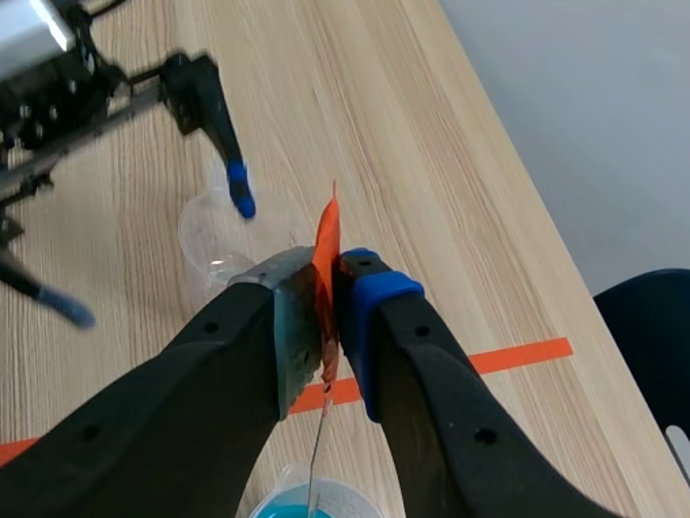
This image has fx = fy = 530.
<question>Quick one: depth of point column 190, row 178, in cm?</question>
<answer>It's roughly 51.6 cm from the lens.</answer>
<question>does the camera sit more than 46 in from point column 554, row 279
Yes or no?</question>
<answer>No</answer>
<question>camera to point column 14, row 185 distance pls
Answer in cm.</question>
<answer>The depth is 27.7 cm.</answer>
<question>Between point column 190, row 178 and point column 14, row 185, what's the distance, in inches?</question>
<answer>Best guess: 9.6 in.</answer>
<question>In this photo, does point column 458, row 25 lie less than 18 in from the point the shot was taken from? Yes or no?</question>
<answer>No</answer>
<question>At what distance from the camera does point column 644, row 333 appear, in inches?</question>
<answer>23.6 in or so.</answer>
